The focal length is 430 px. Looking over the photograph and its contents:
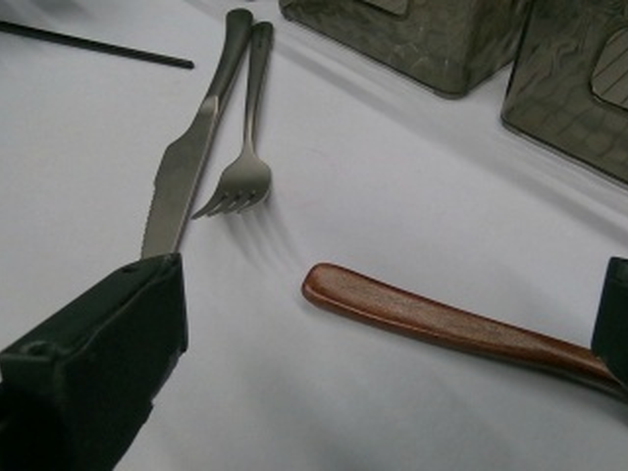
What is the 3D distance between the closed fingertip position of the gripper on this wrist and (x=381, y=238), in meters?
0.054

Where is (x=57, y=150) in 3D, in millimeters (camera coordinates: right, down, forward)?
(-127, -42, 220)

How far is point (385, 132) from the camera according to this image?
8.03 inches

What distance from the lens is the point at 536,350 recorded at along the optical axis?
125mm

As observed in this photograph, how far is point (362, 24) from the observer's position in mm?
233

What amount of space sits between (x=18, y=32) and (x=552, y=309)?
0.368 metres

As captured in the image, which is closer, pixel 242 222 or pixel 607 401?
pixel 607 401

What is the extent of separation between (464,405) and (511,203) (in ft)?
0.283

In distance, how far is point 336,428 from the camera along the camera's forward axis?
124mm

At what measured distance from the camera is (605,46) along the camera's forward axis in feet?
0.483

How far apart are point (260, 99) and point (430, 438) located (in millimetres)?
183

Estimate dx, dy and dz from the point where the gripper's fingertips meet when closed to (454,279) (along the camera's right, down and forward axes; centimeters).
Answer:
(3.3, 0.9, 3.9)

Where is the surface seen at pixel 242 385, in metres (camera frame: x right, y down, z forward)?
(-0.022, 0.047, 0.135)

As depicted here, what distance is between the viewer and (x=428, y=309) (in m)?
0.139

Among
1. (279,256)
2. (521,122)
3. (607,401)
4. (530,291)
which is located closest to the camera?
(607,401)

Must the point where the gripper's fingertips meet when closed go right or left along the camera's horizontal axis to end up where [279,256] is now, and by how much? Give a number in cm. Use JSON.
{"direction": "left", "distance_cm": 3.0}

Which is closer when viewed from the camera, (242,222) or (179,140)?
(242,222)

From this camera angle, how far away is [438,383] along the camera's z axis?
0.128 m

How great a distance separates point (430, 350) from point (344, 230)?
2.28 inches

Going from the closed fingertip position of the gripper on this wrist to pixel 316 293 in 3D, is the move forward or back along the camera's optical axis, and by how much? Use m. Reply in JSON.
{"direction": "forward", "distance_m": 0.036}

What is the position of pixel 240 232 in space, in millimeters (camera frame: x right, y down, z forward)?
(-29, -1, 174)

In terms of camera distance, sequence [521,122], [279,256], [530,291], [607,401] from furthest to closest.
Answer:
[521,122] > [279,256] > [530,291] > [607,401]

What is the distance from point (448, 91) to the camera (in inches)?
8.41

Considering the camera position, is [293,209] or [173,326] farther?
[293,209]

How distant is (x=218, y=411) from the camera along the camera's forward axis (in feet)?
0.429

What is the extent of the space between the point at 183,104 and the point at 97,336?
196 millimetres

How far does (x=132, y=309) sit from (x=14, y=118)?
229 millimetres
